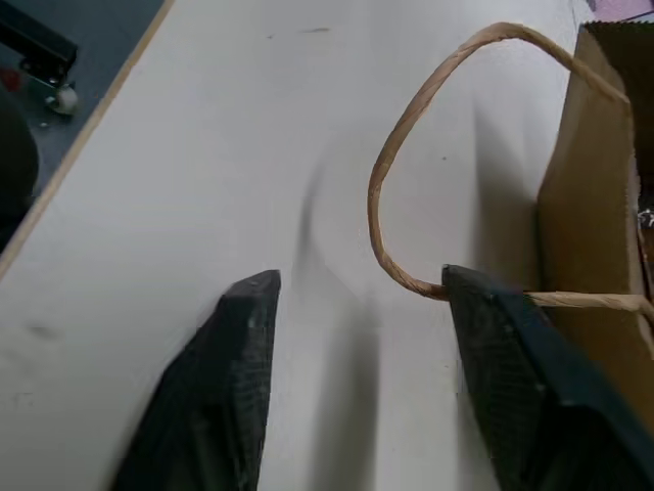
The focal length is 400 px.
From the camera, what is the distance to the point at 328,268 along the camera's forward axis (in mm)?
121

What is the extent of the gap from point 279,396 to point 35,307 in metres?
0.055

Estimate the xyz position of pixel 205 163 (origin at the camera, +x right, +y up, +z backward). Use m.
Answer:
(-0.032, 0.023, -0.111)

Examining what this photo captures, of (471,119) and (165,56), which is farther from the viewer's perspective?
(471,119)

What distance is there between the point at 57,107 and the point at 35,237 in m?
0.860

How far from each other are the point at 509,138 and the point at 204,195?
0.623 ft

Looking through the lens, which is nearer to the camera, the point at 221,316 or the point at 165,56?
the point at 221,316

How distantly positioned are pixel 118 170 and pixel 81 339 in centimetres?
4.0

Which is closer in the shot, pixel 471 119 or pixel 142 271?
pixel 142 271

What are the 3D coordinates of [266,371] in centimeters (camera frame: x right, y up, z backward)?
(-1.2, -2.7, -8.5)

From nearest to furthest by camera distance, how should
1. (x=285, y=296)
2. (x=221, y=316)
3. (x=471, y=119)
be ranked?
(x=221, y=316)
(x=285, y=296)
(x=471, y=119)

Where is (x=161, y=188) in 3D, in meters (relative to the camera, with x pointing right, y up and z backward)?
(-0.040, 0.014, -0.101)

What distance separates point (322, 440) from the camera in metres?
0.100

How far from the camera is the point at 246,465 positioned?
0.230 feet

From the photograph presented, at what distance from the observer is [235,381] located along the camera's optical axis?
0.064m

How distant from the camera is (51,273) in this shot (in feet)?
0.264

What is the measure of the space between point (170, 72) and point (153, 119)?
0.018 m

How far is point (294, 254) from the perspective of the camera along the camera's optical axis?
0.116 meters

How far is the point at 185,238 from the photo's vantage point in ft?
0.324

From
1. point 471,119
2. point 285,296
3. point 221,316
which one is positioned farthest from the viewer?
point 471,119

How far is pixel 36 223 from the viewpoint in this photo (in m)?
0.082

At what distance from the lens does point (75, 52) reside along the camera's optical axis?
738 mm

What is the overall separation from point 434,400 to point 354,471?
0.037m
